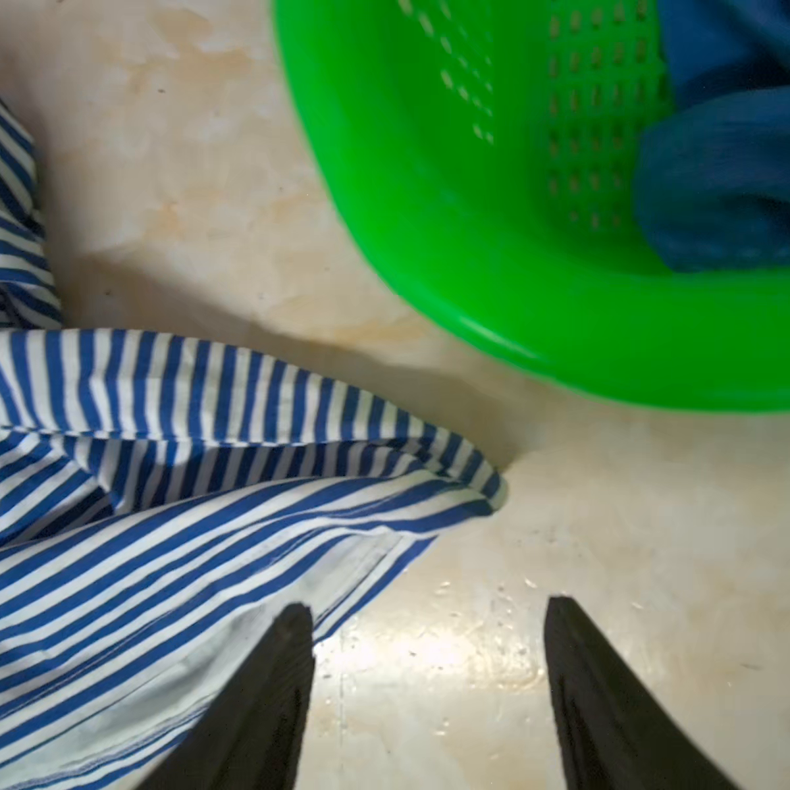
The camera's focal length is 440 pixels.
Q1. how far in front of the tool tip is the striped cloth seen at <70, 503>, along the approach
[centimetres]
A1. 7.8 centimetres

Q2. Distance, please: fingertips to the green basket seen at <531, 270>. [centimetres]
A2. 7.5 centimetres

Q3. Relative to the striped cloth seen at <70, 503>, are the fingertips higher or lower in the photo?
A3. lower

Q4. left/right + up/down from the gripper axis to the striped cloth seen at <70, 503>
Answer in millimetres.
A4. 140 millimetres left and 31 millimetres down

